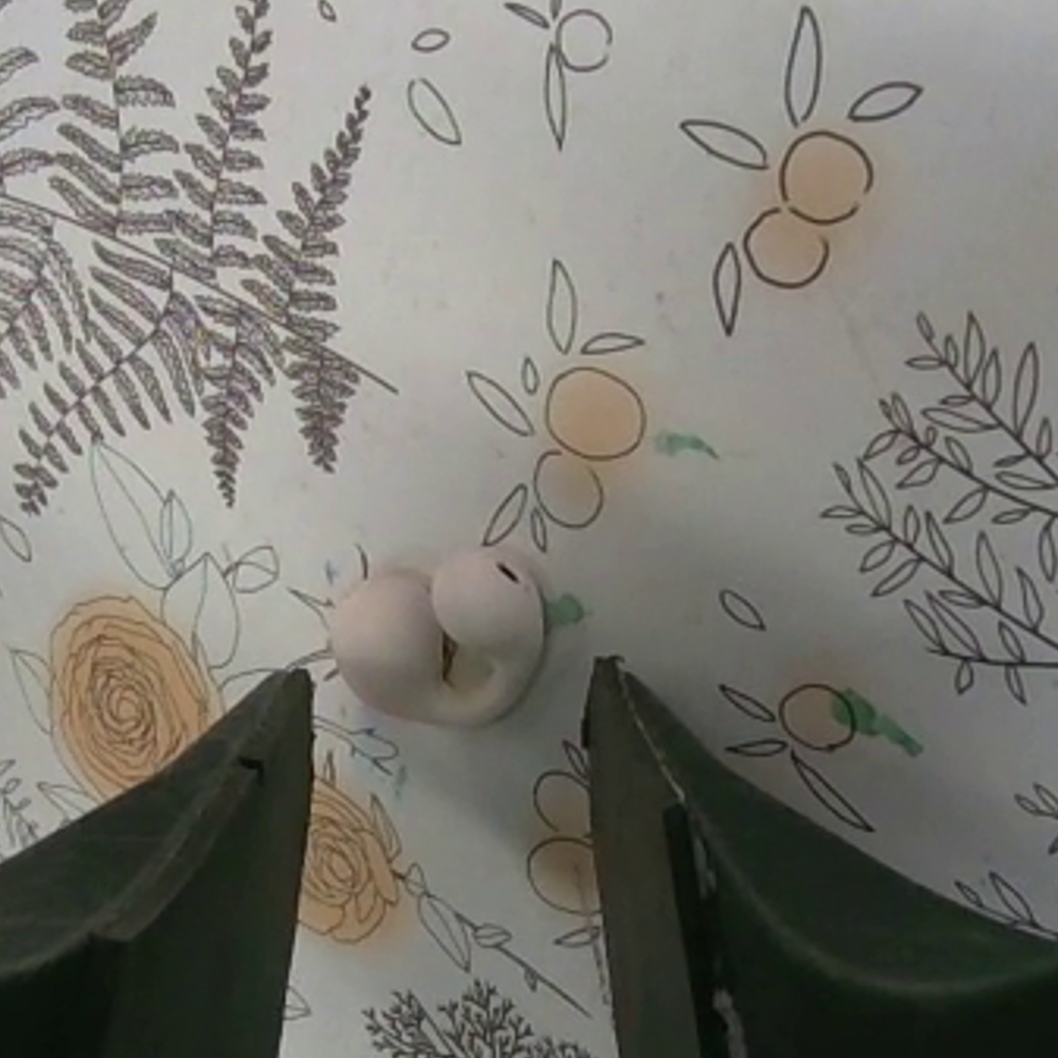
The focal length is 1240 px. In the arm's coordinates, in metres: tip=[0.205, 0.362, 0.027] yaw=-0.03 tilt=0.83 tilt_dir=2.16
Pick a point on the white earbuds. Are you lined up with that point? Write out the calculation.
White earbuds: at (441, 629)
Spot straight below the gripper: (494, 679)
Offset right in the image ≈ -0.008 m
Offset up in the image ≈ 0.006 m
Image right, in the arm's axes = (cos(yaw), sin(yaw)) = (cos(-0.03), sin(-0.03)) = (1.000, -0.030)
Image up, in the arm's axes = (-sin(yaw), cos(yaw)) = (0.030, 1.000)
Move = offset right × image right + offset up × image up = -0.008 × (1.000, -0.030) + 0.006 × (0.030, 1.000) = (-0.008, 0.006) m
Target = tip + move = (0.205, 0.362) + (-0.008, 0.006) = (0.197, 0.368) m
Distance to move = √((-0.008)² + 0.006²) = 0.010 m
Lined up (within 0.02 m)? 0.010 < 0.02, so yes
